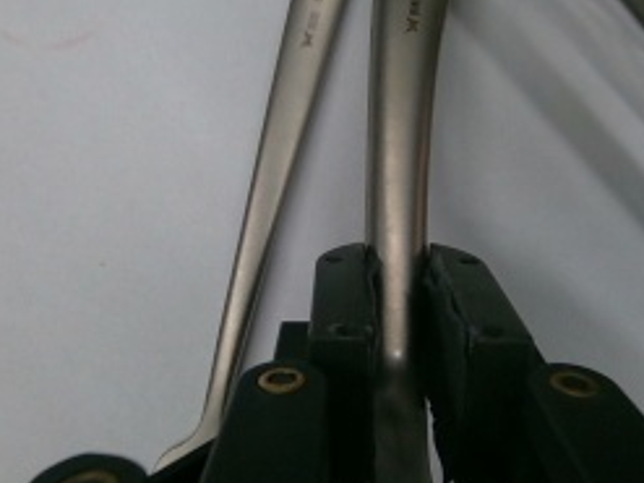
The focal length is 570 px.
Operator: Could you check which is nearer to the camera, the point at column 121, row 37 or the point at column 637, row 458?
Robot: Out of the point at column 121, row 37 and the point at column 637, row 458, closest to the camera is the point at column 637, row 458.
Operator: How far into the scene is the point at column 105, row 3, counting from the camera?
Robot: By my estimate, the point at column 105, row 3 is 137 mm from the camera.
Operator: Can you tell how far the point at column 488, row 24 is from the camera?
Robot: By my estimate, the point at column 488, row 24 is 131 mm from the camera.
